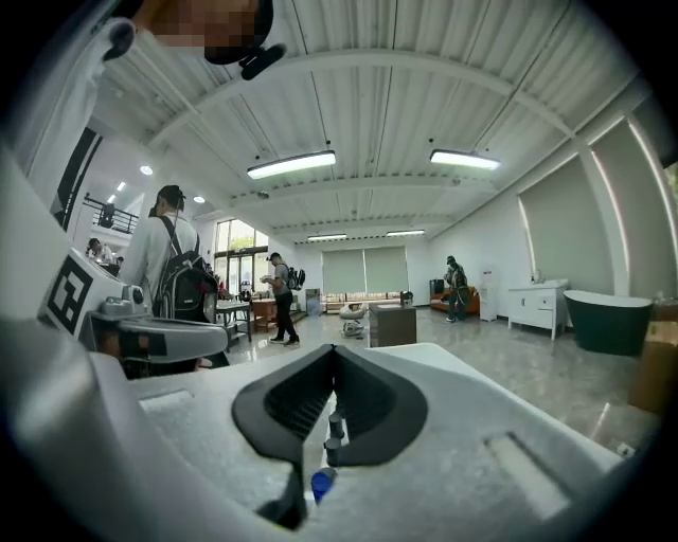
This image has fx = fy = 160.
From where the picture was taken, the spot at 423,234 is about 484.3cm away.
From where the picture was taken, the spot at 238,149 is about 170.3cm away.
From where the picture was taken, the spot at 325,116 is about 143.0cm away.
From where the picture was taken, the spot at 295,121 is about 144.6cm away.
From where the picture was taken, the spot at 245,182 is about 243.9cm away.
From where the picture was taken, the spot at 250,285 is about 461.9cm away.
